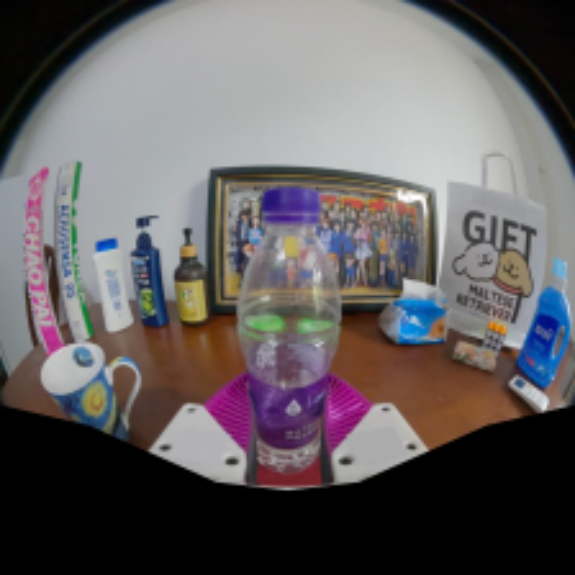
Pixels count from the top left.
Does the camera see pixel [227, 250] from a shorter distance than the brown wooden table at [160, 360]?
No
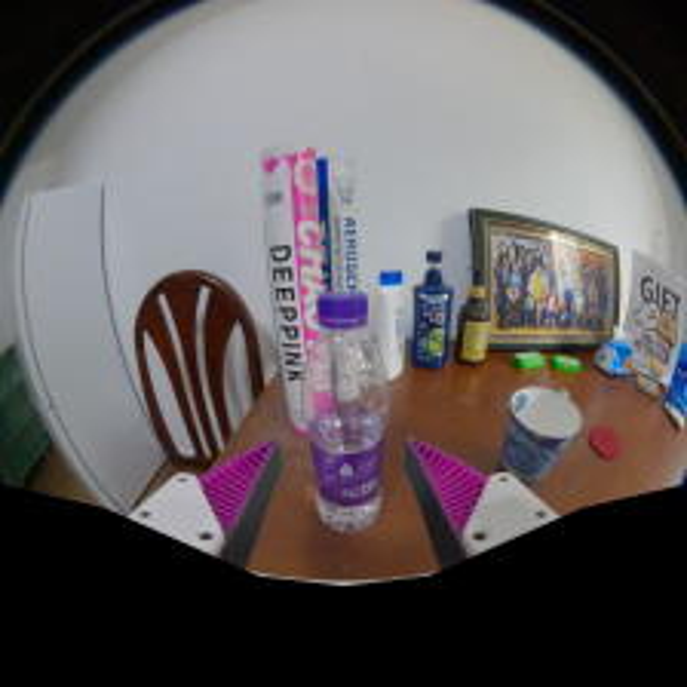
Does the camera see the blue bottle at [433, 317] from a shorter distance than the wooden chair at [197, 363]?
Yes
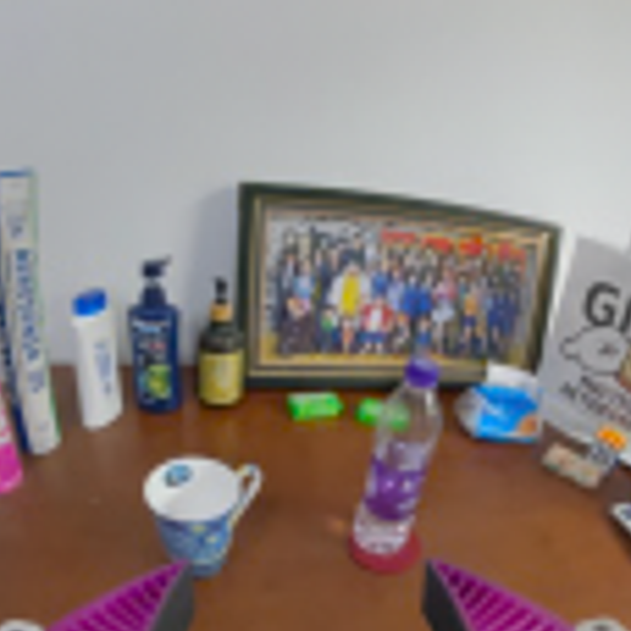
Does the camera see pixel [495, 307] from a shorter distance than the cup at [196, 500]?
No
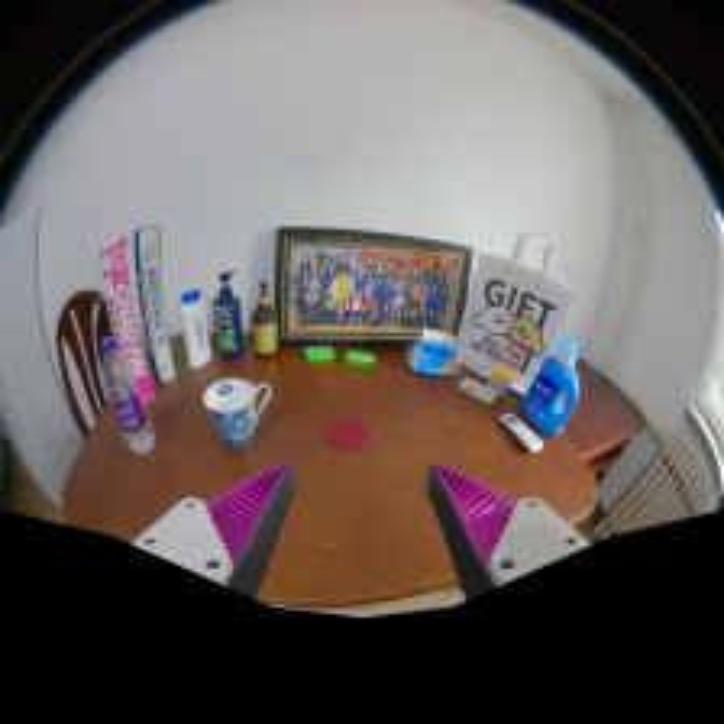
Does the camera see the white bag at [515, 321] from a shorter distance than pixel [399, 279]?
Yes
